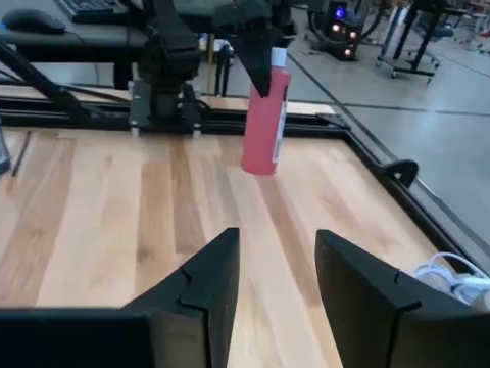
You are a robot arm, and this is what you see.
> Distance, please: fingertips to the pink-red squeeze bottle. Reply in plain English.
I estimate 33.9 cm.
